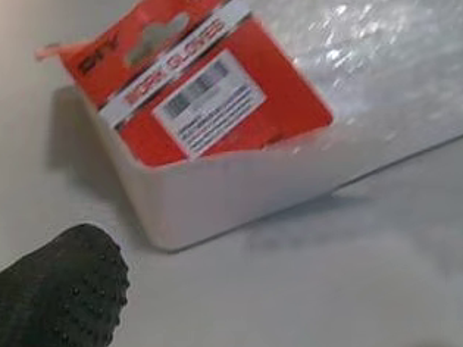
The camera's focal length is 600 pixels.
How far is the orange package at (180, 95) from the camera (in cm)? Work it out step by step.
Physical size ≈ 5.2 cm
Edge pixels: (121, 137), (267, 35)
Size in pixels = √((267 − 121)² + (137 − 35)²) = 178 px
Depth = focal length × physical size ÷ size in pixels = 600 × 5.2 ÷ 178 = 17.5 cm
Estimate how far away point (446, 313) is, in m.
0.14
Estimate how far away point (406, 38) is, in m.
0.18
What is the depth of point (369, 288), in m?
0.15
